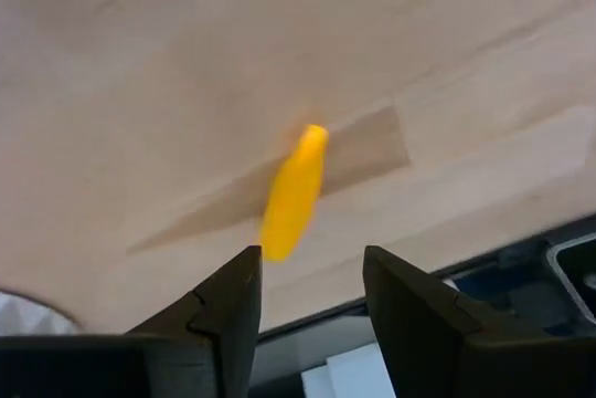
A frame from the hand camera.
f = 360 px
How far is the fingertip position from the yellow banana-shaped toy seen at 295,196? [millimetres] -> ~27 mm.
